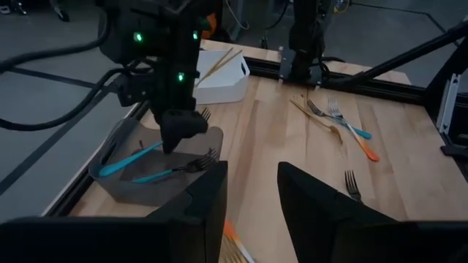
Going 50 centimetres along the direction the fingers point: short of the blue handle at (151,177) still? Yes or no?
no

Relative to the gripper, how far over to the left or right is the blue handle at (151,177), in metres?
0.165 metres to the left

